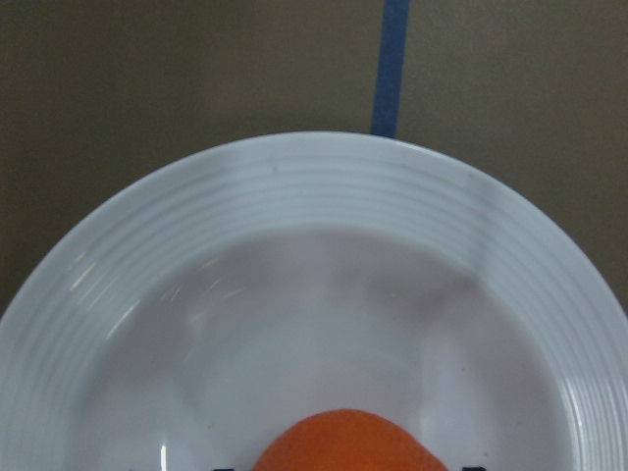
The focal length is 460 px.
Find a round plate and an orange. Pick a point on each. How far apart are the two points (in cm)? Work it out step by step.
Round plate: at (282, 279), depth ~ 15.9 cm
Orange: at (345, 439), depth ~ 15.3 cm
Difference in the image plane ~ 5.7 cm
Depth difference = 15.9 - 15.3 = 0.6 cm
Distance = sqrt(difference in the image plane**2 + depth difference**2) = sqrt(5.7**2 + 0.6**2) = 5.7 cm
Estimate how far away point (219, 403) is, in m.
0.165
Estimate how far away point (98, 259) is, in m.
0.138
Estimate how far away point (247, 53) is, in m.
0.179
